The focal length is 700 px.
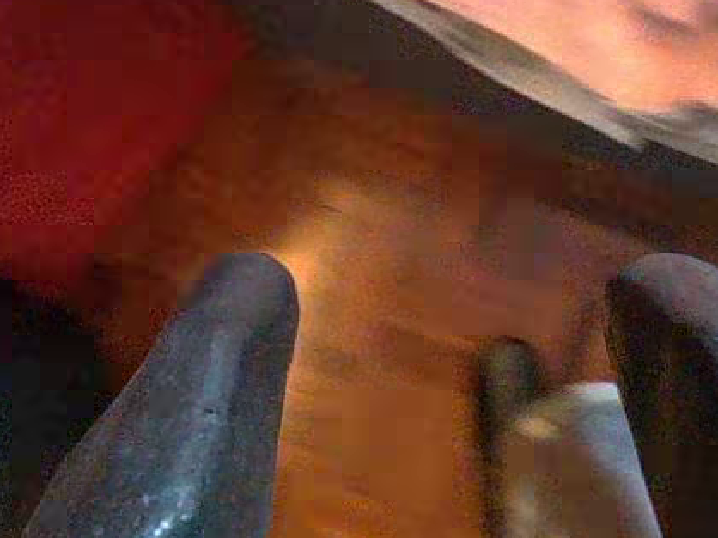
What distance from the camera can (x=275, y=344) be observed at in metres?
0.084

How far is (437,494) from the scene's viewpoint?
64.4cm

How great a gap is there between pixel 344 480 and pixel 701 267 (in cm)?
59.7

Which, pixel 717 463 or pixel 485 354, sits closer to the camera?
pixel 717 463

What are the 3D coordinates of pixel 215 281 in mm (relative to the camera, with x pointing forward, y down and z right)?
(89, 2, -18)

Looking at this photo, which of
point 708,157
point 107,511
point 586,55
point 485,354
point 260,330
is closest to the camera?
point 107,511

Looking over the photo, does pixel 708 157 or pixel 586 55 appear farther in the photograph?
pixel 708 157

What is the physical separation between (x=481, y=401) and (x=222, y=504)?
59.4 centimetres

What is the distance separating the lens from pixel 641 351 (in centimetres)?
9.0

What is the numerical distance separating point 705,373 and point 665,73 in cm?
26.8

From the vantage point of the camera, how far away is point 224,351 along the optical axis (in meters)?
0.072

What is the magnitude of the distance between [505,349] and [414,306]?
0.308 feet

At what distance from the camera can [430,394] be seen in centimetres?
65.0

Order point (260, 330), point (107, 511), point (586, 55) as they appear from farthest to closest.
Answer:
point (586, 55) → point (260, 330) → point (107, 511)

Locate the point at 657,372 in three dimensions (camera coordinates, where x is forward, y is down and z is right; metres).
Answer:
(0.084, 0.013, 0.037)

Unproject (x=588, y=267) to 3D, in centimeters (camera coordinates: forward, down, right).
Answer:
(65.7, -0.1, 22.0)

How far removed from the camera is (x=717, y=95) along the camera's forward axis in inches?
11.13

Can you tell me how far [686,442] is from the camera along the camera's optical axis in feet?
0.249

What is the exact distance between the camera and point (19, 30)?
0.421 m

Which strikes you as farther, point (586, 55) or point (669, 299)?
point (586, 55)

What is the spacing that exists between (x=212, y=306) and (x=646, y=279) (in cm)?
5.6

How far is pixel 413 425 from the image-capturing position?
2.128 ft

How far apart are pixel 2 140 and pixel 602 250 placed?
511 millimetres
